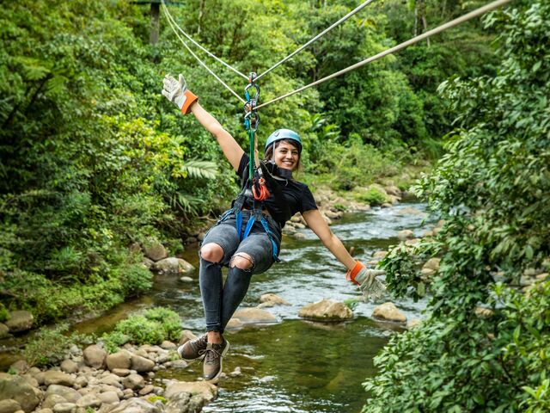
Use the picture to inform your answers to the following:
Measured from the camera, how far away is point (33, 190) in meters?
9.80

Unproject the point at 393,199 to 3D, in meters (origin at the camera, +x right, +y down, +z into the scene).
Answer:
(4.39, -0.27, 23.98)

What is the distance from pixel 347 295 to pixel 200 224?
5196 millimetres

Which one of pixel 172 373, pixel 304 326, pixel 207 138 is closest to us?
pixel 172 373

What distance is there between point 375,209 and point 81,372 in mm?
15132

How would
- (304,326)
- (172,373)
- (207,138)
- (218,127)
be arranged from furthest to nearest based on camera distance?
(207,138), (304,326), (172,373), (218,127)

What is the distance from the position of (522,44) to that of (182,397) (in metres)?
5.35

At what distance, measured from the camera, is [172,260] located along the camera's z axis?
43.2 ft

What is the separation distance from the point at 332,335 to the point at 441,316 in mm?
5262

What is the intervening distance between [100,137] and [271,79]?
8907 millimetres

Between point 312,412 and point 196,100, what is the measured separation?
14.4 ft

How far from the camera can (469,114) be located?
16.4 feet

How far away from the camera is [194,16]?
20.0 metres

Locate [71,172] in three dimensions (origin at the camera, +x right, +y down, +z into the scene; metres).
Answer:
(-3.29, -0.55, 10.47)

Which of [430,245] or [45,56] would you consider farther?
[45,56]

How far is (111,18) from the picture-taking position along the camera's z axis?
642 inches

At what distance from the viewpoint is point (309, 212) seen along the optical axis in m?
4.57

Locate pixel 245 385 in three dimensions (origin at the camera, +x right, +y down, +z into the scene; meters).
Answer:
(-0.38, 2.30, 8.33)

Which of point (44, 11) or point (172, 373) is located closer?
point (172, 373)

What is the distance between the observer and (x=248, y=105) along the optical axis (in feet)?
14.2

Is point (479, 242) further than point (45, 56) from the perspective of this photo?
No

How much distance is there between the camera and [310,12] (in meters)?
27.4

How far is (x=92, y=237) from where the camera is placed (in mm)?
11258
